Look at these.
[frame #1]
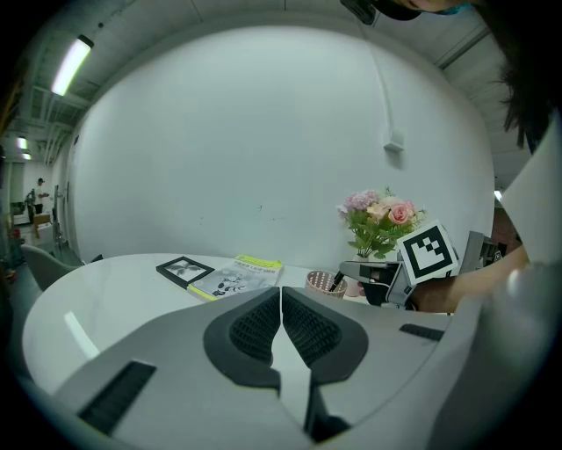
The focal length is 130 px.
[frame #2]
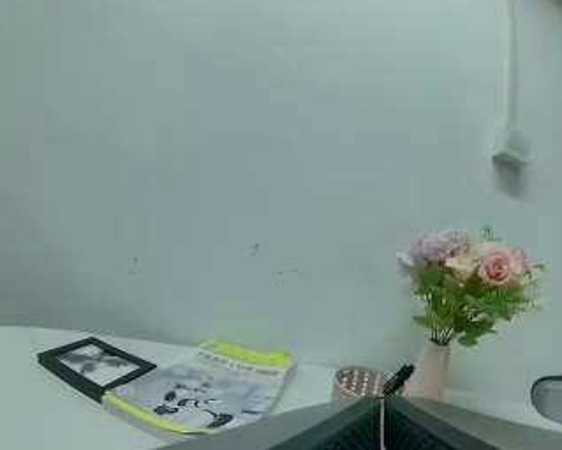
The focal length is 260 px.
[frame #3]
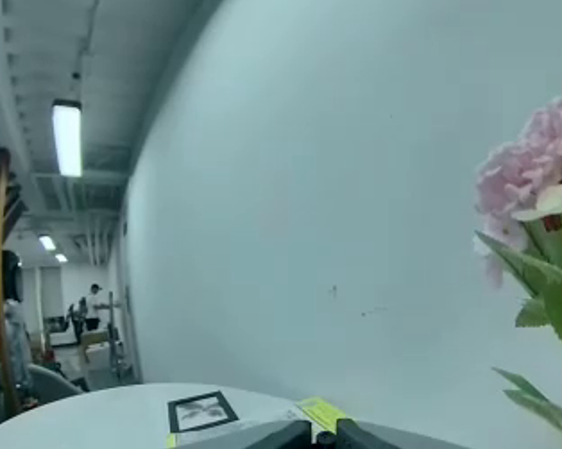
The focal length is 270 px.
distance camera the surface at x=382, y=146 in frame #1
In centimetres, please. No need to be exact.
44 cm

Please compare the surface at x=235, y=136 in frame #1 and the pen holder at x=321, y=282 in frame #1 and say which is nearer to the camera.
the pen holder at x=321, y=282 in frame #1

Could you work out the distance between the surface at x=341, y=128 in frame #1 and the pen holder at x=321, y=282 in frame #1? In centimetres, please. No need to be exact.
57 cm

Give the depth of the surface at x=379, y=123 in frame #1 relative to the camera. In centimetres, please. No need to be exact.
43 cm

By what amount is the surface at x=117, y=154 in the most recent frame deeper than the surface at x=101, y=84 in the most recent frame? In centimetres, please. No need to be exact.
105 cm

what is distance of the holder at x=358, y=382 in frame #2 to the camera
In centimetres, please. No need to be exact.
30 cm

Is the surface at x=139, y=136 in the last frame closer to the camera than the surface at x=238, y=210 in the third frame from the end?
no

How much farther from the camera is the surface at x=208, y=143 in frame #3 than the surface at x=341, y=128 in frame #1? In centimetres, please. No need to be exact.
49 cm

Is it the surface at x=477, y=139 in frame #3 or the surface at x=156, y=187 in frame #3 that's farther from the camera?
the surface at x=156, y=187 in frame #3

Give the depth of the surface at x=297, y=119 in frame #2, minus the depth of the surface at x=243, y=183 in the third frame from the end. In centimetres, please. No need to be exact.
8 cm

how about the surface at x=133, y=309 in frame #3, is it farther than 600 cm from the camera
no

